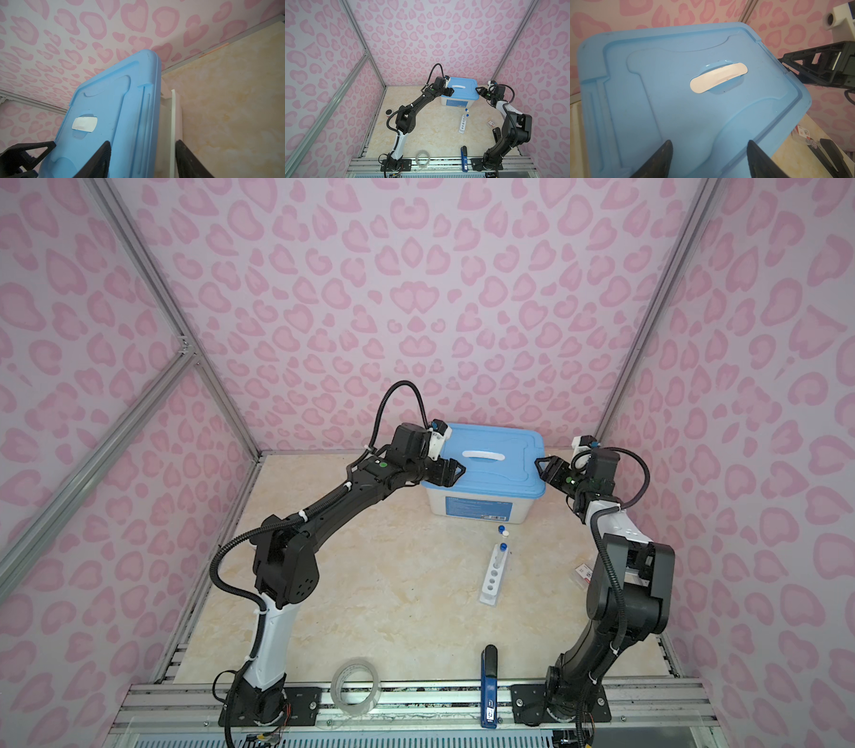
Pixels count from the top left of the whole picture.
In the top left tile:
fingertips to the blue lid at x=108, y=100 along approach axis ... 3.5 inches
side shift to align with the blue lid at x=108, y=100 ... left: 2.2 inches
